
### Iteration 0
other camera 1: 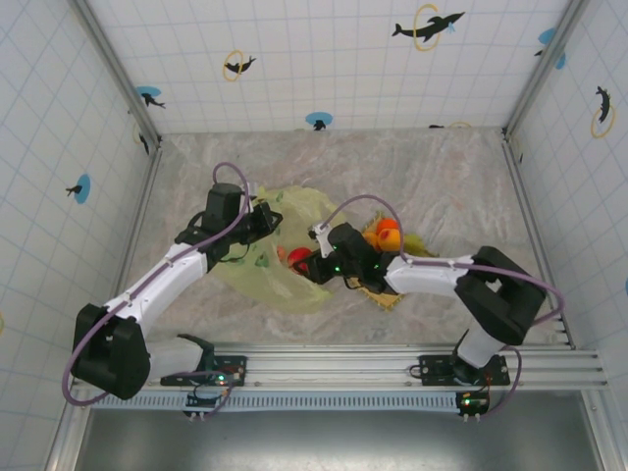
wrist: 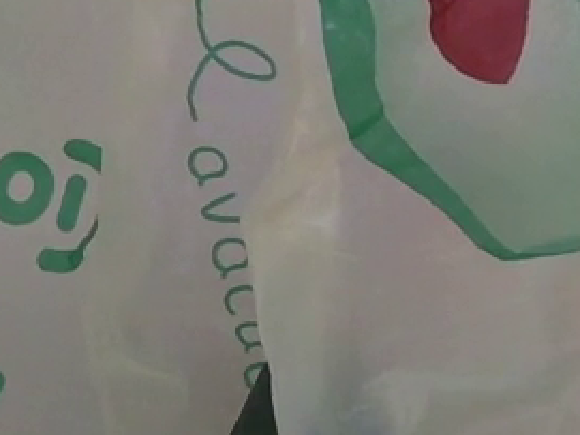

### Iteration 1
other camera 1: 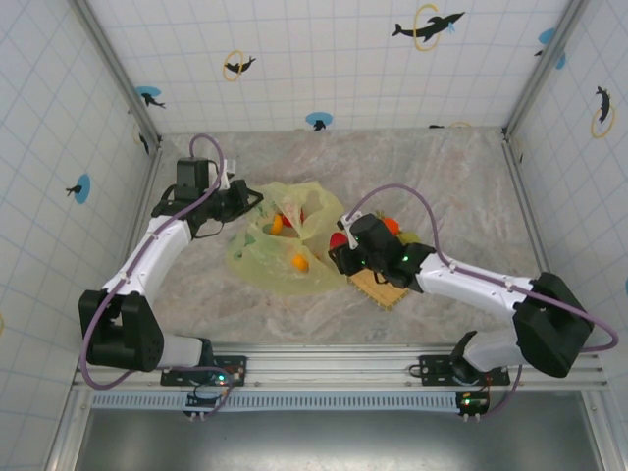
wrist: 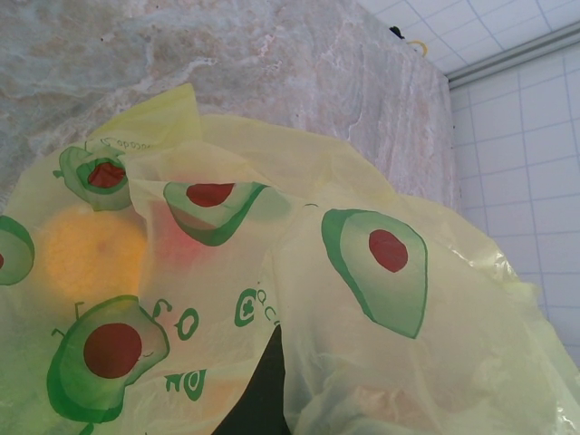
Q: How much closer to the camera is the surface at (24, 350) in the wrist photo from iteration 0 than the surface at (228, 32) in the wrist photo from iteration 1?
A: 0.113 m
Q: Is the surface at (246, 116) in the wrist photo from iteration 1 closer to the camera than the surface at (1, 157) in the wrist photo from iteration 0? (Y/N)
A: N
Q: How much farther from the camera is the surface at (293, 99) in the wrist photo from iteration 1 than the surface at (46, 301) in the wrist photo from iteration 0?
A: 0.168 m
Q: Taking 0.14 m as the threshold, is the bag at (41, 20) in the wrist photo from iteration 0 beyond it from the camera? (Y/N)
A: Y
